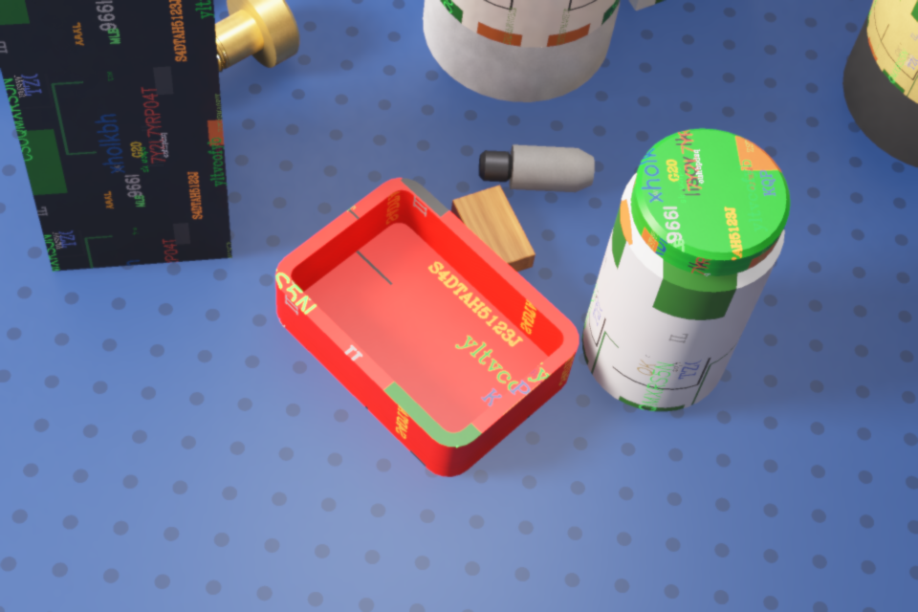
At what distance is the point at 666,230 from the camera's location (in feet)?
1.936

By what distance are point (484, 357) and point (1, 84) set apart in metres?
0.250

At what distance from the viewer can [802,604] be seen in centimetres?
65.9

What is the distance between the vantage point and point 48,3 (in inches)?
21.95

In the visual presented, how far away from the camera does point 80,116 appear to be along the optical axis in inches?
24.15

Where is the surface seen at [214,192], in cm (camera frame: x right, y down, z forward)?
(-9.7, -4.5, 66.9)

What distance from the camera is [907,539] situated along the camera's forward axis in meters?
0.676

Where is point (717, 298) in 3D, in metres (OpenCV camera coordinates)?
(0.093, -0.003, 0.608)

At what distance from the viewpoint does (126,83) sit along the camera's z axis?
1.970ft

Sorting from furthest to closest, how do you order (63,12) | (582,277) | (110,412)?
(582,277) > (110,412) > (63,12)

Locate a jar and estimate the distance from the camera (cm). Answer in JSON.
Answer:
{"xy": [684, 268], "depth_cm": 59.7}

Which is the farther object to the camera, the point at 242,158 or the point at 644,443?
the point at 242,158

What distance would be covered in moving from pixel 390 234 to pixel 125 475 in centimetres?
15.3

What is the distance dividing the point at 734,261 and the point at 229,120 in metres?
0.263

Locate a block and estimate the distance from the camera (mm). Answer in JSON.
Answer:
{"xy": [495, 226], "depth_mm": 720}

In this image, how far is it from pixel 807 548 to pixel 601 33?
24.3 cm

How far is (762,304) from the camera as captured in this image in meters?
0.724

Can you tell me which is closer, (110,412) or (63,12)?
(63,12)

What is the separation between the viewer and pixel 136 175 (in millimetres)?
651
